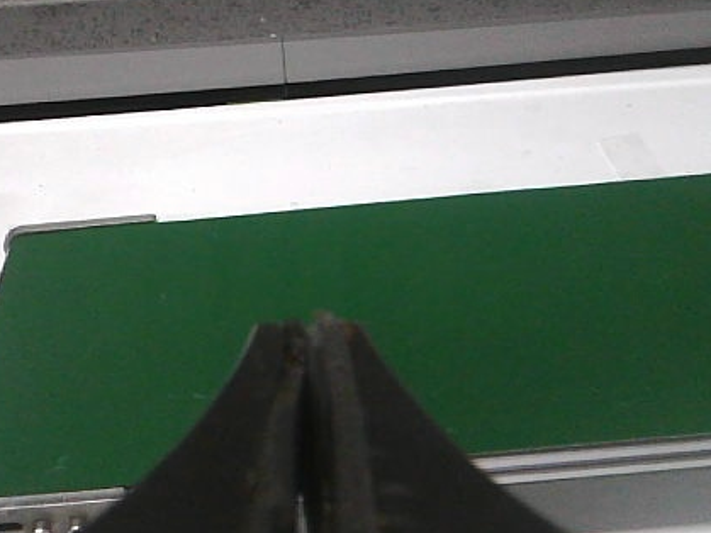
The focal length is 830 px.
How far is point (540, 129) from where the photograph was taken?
58.9cm

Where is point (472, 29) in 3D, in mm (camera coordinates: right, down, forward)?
(85, -171, 596)

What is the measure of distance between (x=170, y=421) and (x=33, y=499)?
5.9 centimetres

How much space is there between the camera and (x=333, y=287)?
399 millimetres

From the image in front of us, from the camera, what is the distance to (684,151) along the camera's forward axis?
22.40 inches

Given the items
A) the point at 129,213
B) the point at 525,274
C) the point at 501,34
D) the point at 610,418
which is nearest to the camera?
the point at 610,418

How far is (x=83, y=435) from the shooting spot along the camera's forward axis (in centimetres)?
34.6

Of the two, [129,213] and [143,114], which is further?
[143,114]

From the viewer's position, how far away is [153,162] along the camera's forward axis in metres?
0.57

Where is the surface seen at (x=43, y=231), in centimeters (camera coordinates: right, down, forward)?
(-16.2, -1.8, 42.4)

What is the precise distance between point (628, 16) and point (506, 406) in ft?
1.21

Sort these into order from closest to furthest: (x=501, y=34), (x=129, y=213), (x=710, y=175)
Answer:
(x=710, y=175) → (x=129, y=213) → (x=501, y=34)

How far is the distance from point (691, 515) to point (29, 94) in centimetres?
49.9

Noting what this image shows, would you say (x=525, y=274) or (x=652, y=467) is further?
(x=525, y=274)

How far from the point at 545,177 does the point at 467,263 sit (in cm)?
17.3

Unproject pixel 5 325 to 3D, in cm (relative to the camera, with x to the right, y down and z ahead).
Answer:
(-16.3, 2.7, 38.5)

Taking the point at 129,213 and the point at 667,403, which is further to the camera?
the point at 129,213

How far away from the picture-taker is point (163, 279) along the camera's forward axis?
40.3 cm

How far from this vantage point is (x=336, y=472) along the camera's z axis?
8.1 cm

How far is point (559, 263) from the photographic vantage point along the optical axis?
1.331ft

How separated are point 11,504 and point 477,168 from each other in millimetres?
356

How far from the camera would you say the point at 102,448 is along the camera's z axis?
13.48 inches

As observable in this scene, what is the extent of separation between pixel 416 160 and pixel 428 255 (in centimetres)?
17.1
